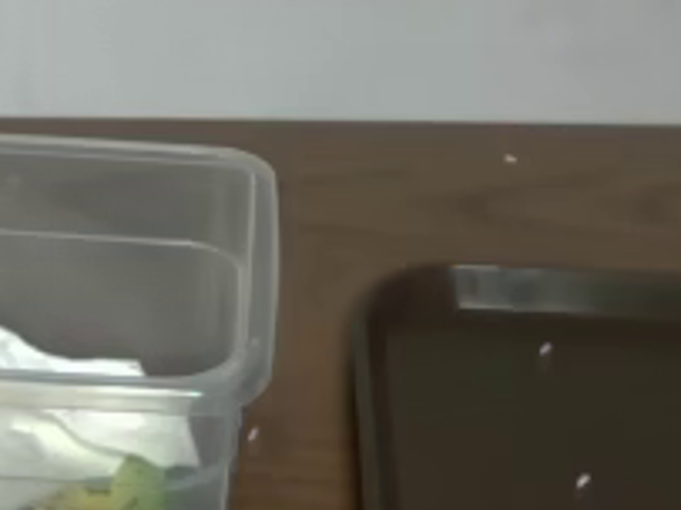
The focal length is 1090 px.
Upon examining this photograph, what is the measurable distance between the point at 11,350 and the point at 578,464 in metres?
0.20

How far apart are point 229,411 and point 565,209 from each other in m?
0.35

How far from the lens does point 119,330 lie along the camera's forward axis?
0.38 m

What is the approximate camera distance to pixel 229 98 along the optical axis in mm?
619

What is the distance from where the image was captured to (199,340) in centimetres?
37.5

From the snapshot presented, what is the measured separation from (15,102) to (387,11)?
21.3cm

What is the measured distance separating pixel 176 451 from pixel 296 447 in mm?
127

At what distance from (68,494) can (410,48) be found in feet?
1.35

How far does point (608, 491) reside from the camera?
1.228ft

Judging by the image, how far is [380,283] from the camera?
453 millimetres

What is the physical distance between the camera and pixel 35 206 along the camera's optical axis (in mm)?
352

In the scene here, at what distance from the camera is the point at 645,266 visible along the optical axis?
515 mm

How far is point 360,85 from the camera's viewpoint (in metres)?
0.63

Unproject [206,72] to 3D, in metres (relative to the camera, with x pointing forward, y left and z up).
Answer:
(0.609, 0.077, 0.102)

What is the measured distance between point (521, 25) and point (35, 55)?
270 mm

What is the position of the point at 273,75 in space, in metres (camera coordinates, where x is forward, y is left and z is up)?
(0.616, 0.040, 0.101)

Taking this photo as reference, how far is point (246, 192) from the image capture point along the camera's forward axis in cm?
33.7

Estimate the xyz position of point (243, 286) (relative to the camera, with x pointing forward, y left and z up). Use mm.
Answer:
(292, 27, -9)
